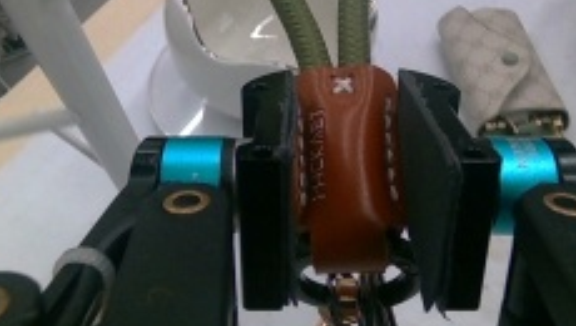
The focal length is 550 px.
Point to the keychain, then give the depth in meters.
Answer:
(344, 171), 0.097 metres
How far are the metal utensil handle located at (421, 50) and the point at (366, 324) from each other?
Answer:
I can't find the metal utensil handle in this picture.
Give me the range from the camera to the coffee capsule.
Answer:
This image doesn't seem to have a coffee capsule in it.
